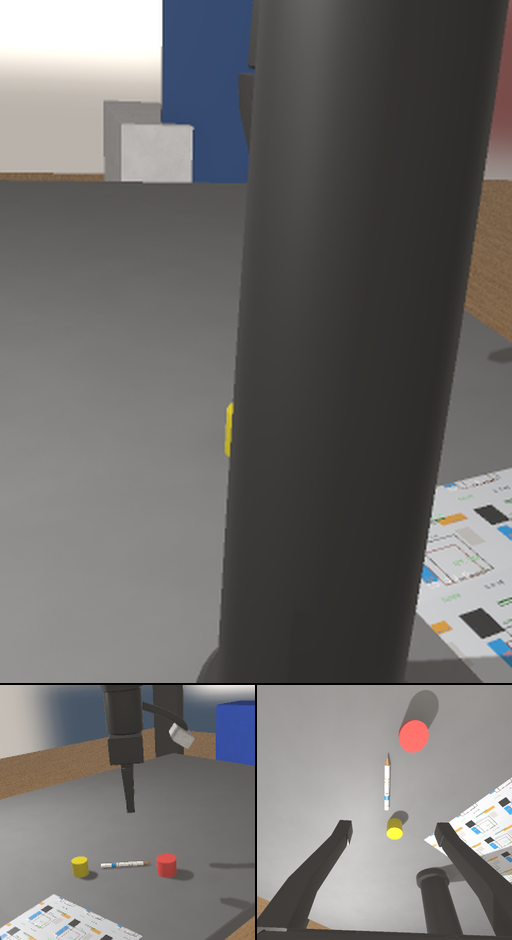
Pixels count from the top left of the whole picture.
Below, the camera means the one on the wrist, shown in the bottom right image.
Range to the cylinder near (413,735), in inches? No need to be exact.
Approximately 8 in.
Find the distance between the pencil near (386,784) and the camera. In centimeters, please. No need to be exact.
27 cm or so.
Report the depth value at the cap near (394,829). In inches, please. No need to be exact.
I'd estimate 12 in.
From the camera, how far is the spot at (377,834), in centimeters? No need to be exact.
It's about 35 cm away.
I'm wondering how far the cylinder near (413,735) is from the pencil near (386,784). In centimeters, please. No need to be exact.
I'd say 9 cm.
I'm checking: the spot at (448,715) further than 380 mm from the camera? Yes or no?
no
